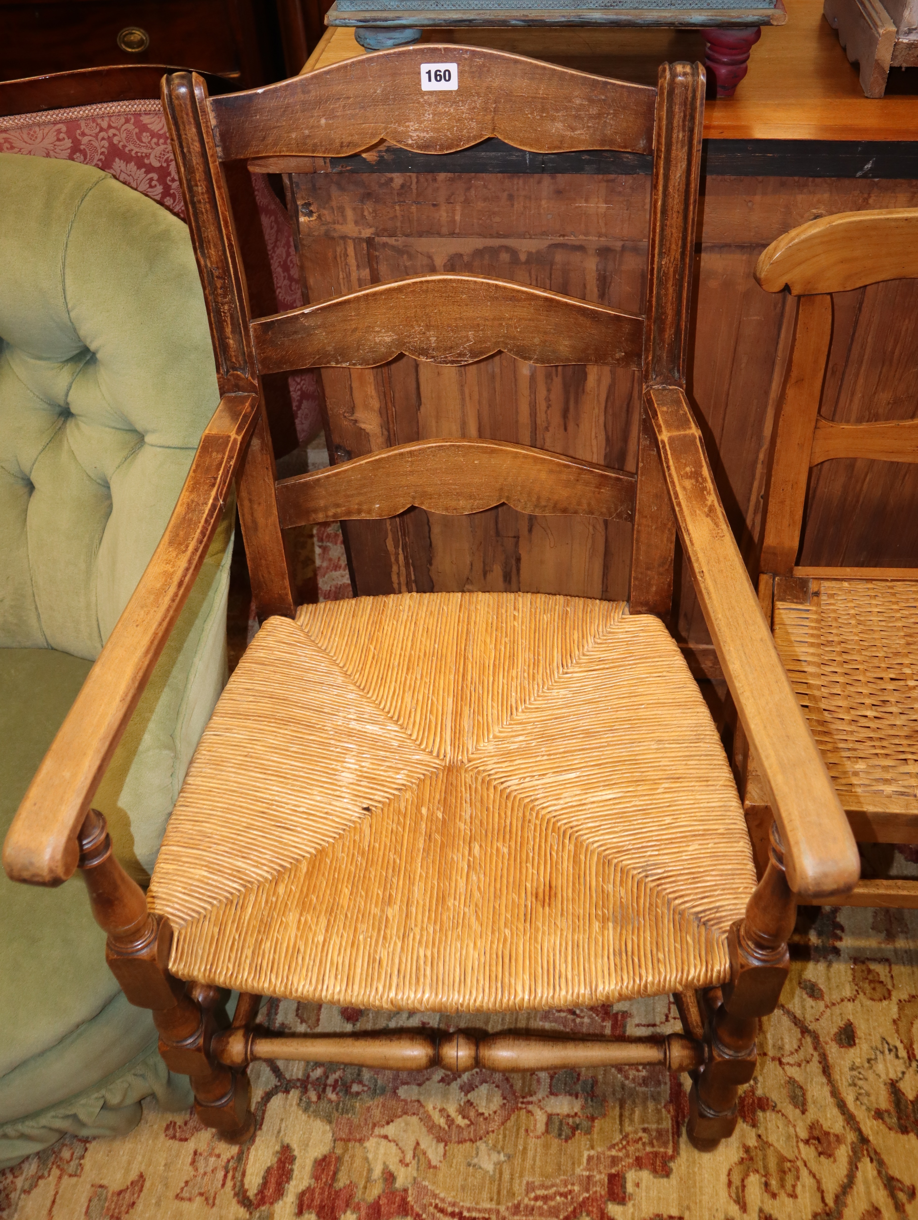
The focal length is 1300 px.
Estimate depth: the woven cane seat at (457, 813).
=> 3.9 feet
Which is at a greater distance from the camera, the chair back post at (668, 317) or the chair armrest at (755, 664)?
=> the chair back post
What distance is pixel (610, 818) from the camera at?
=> 3.9 feet
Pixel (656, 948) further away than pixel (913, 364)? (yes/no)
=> no
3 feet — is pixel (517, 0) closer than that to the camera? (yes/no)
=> no
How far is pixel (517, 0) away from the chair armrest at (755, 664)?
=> 2.4 feet
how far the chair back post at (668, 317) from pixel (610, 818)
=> 1.5 feet
